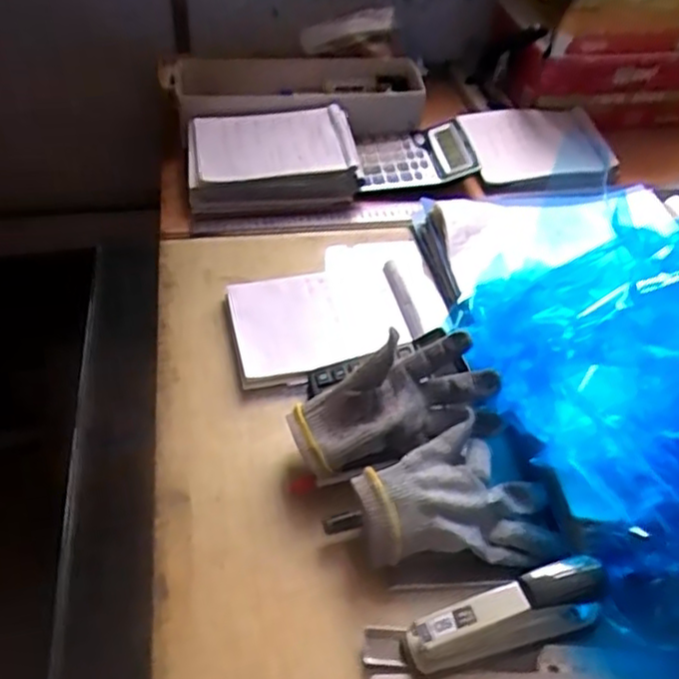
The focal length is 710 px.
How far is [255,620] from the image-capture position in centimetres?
54.2

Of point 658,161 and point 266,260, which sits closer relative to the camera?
point 266,260

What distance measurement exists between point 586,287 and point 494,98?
69.9cm

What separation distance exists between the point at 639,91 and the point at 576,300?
2.286ft

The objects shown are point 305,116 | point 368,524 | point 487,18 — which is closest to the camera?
point 368,524

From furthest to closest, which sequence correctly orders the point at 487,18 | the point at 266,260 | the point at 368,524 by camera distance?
the point at 487,18 > the point at 266,260 > the point at 368,524

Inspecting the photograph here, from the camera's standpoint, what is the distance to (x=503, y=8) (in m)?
1.259

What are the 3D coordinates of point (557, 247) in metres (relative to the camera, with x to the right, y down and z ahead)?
(0.251, -0.106, 0.821)

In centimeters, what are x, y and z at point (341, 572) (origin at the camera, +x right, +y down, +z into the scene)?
(0.2, 18.7, 57.2)

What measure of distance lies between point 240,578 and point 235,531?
4.1cm

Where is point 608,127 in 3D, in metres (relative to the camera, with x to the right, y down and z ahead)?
(0.453, -0.357, 1.201)

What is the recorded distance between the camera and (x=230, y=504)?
0.614 m

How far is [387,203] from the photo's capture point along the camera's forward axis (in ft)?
3.185

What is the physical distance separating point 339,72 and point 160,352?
2.101ft

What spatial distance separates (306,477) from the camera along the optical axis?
617mm

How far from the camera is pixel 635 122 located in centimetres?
121.5

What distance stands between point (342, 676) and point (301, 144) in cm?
70.4

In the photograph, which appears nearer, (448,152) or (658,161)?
(448,152)

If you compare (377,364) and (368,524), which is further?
(377,364)

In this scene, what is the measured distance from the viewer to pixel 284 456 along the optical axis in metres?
0.653

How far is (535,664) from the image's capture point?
0.517 m

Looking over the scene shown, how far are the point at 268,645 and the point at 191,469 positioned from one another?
0.565ft

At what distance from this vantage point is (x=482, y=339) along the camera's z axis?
68.9cm
